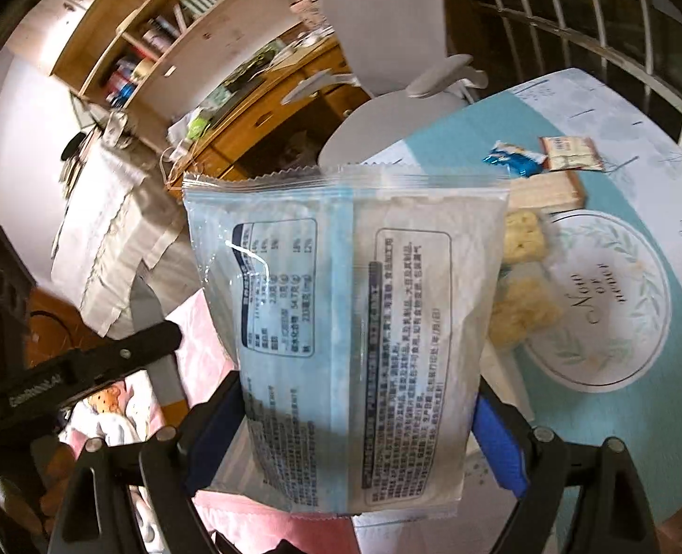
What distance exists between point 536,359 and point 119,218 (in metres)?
1.70

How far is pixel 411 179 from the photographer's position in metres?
0.09

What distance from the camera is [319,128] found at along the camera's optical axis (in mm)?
1529

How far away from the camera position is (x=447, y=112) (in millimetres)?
690

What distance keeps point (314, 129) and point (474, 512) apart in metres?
1.76

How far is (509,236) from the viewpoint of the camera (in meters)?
0.26

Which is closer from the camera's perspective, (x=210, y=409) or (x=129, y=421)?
(x=210, y=409)

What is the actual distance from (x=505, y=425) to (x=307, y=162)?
62.73 inches

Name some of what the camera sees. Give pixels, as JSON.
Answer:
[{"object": "clear blue-printed bag", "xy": [353, 300]}]

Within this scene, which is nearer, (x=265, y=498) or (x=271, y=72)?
(x=265, y=498)

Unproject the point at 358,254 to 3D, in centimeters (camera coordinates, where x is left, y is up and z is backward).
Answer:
(-0.5, 0.7, -8.8)

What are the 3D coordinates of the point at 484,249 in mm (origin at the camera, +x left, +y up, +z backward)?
(-48, 10, -88)

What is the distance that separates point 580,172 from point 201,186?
40.4cm

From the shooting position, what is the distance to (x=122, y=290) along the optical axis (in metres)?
1.44

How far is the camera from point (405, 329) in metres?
0.09

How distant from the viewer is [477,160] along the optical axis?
1.157ft

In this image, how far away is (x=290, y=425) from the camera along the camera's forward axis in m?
0.09

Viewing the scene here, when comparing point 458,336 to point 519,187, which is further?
point 519,187
